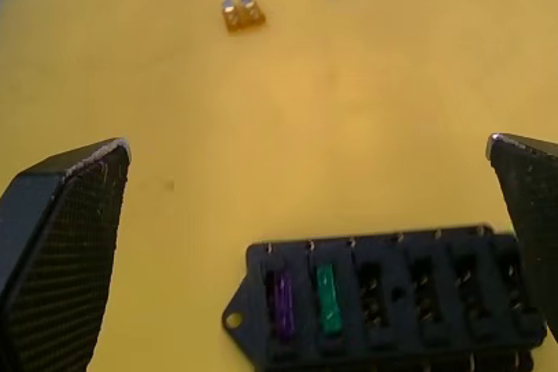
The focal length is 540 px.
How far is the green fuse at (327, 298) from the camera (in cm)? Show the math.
True size ≈ 2.2 cm
Edge pixels: (323, 264), (333, 336)
Size in pixels = √((333 − 323)² + (336 − 264)²) = 73 px
Distance = focal length × true size / size in pixels = 540 × 2.2 / 73 = 16.3 cm
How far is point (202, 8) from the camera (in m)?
0.26
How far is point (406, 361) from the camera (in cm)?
16.4
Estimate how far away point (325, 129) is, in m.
0.23
